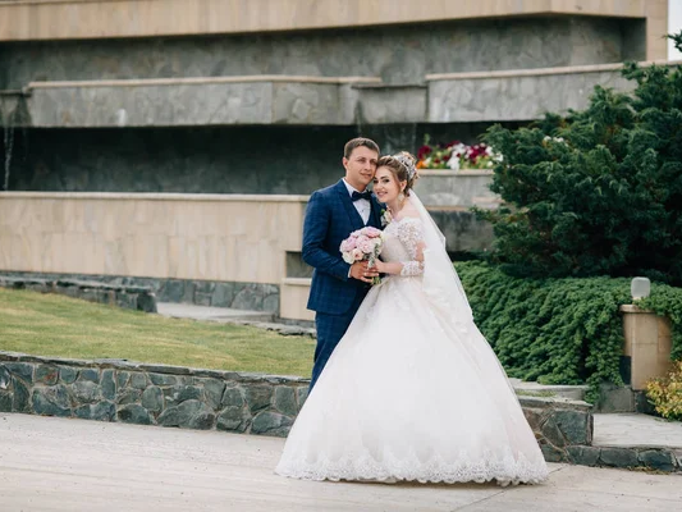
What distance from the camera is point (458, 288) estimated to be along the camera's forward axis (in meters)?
11.4

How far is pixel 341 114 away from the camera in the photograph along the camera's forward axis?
28.2 metres

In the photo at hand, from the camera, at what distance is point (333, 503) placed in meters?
9.80

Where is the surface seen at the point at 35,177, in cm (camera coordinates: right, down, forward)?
(-752, -193, 3361)

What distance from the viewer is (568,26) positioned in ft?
92.3

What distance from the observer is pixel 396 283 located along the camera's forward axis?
37.2 feet

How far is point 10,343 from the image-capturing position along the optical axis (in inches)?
647

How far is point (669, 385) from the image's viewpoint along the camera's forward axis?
14.4m

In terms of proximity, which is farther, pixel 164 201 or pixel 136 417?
pixel 164 201

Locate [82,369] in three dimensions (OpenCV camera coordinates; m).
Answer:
(-2.68, 1.17, 14.19)

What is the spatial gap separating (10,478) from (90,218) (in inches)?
623

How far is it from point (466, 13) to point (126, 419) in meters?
16.8

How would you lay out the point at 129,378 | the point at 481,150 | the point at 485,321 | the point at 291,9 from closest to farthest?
the point at 129,378, the point at 485,321, the point at 481,150, the point at 291,9

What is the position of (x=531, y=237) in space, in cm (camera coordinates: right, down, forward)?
(235, -23, 1691)

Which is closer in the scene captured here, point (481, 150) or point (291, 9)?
point (481, 150)

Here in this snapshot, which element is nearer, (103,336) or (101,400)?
(101,400)

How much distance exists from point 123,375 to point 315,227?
366cm

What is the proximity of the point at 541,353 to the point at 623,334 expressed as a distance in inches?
43.6

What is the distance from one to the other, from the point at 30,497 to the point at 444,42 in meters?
21.3

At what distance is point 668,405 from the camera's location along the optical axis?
46.2ft

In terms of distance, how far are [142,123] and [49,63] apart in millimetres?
6118

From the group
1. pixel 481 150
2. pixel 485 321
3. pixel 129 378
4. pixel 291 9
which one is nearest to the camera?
pixel 129 378

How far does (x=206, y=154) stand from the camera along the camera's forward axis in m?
31.9
